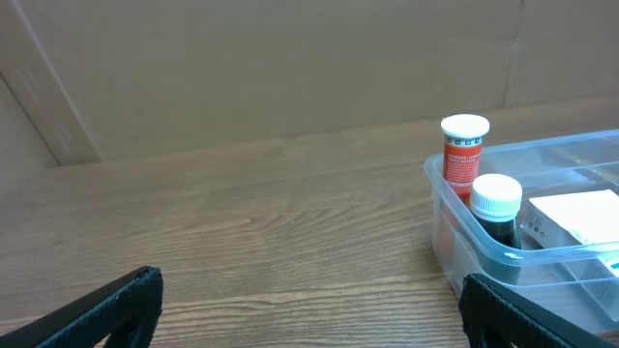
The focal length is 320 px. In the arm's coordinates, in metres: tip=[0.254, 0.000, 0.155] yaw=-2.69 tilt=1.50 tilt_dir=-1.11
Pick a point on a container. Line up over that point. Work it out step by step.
Container: at (455, 217)
Where the gripper would land: below the picture
Offset right in the picture ≈ 0.098 m
Offset up in the picture ≈ 0.118 m
Picture right, in the arm's axes = (cos(yaw), sin(yaw)) = (cos(-2.69), sin(-2.69)) = (-0.900, -0.436)
Picture up, in the arm's axes = (-sin(yaw), cos(yaw)) = (0.436, -0.900)
Move = offset right × picture right + offset up × picture up = 0.098 × (-0.900, -0.436) + 0.118 × (0.436, -0.900) = (-0.037, -0.149) m
New position = tip + move = (0.254, 0.000) + (-0.037, -0.149) = (0.217, -0.149) m
Length of the move = √((-0.037)² + (-0.149)²) = 0.154 m
Lined up already (within 0.02 m)? 0.154 ≥ 0.02, so no
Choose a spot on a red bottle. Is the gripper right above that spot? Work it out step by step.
Red bottle: at (464, 154)
Where the gripper would land: below the picture
Offset right in the picture ≈ 0.114 m
Offset up in the picture ≈ 0.150 m
Picture right, in the arm's axes = (cos(yaw), sin(yaw)) = (cos(-2.69), sin(-2.69)) = (-0.900, -0.436)
Picture up, in the arm's axes = (-sin(yaw), cos(yaw)) = (0.436, -0.900)
Move = offset right × picture right + offset up × picture up = 0.114 × (-0.900, -0.436) + 0.150 × (0.436, -0.900) = (-0.037, -0.185) m
New position = tip + move = (0.254, 0.000) + (-0.037, -0.185) = (0.217, -0.185) m
Length of the move = √((-0.037)² + (-0.185)²) = 0.189 m
Lined up (within 0.02 m)? 0.189 ≥ 0.02, so no
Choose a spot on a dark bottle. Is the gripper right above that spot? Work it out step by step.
Dark bottle: at (496, 205)
Where the gripper would land: below the picture
Offset right in the picture ≈ 0.115 m
Offset up in the picture ≈ 0.100 m
Picture right, in the arm's axes = (cos(yaw), sin(yaw)) = (cos(-2.69), sin(-2.69)) = (-0.900, -0.436)
Picture up, in the arm's axes = (-sin(yaw), cos(yaw)) = (0.436, -0.900)
Move = offset right × picture right + offset up × picture up = 0.115 × (-0.900, -0.436) + 0.100 × (0.436, -0.900) = (-0.060, -0.140) m
New position = tip + move = (0.254, 0.000) + (-0.060, -0.140) = (0.194, -0.140) m
Length of the move = √((-0.060)² + (-0.140)²) = 0.152 m
Lined up (within 0.02 m)? 0.152 ≥ 0.02, so no
